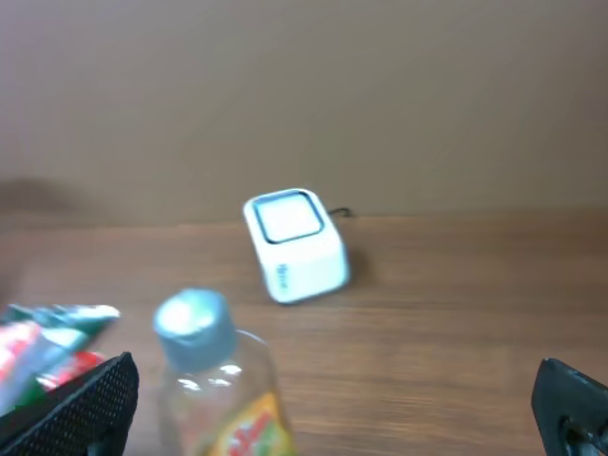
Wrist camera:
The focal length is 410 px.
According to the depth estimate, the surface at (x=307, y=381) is 0.350 m from the camera.
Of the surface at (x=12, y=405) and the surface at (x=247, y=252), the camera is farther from the surface at (x=247, y=252).
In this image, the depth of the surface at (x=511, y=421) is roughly 0.280 m.
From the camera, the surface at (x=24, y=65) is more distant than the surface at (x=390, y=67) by 0.131 m.
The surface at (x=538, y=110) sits 0.507 m from the camera.
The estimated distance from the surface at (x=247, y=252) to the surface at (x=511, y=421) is 0.394 m.
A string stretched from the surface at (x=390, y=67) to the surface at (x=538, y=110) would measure 0.200 m.
